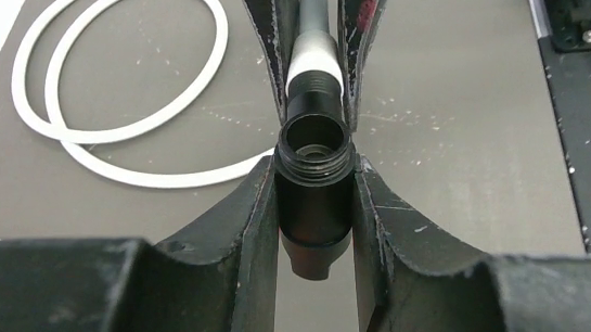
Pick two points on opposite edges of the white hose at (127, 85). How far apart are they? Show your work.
True size ≈ 25.0 cm
Endpoints: (24, 121), (223, 53)
Size in the image = √((223 − 24)² + (121 − 53)²) = 210 px
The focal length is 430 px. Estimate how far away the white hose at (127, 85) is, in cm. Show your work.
Depth = focal length × true size ÷ size in the image = 430 × 25.0 ÷ 210 = 51.2 cm
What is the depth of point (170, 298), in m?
0.045
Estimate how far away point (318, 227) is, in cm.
12.4
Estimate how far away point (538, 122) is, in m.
0.415
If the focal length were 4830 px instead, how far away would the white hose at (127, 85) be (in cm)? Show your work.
Depth = focal length × true size ÷ size in the image = 4830 × 25.0 ÷ 210 = 575.0 cm
